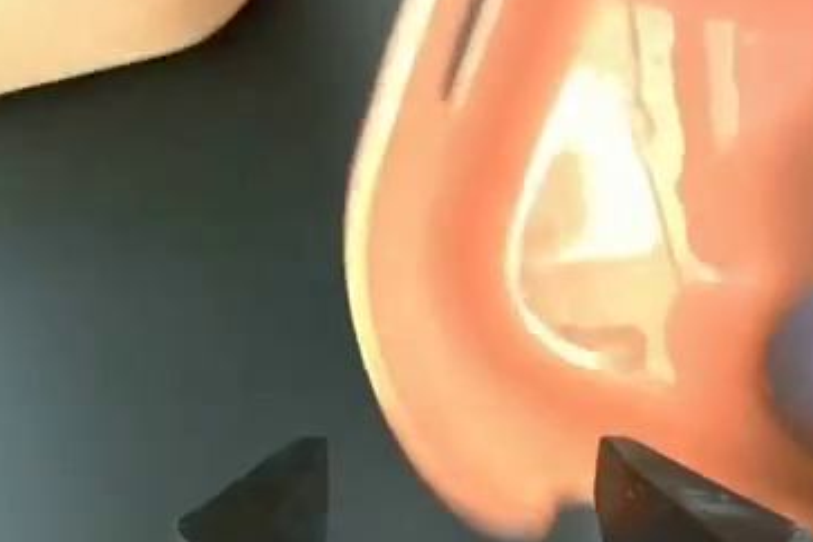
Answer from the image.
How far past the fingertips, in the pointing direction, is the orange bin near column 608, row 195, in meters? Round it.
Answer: 0.11 meters
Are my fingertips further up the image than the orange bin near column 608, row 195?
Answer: no
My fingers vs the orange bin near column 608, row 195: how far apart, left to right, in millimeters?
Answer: 50 millimeters to the right
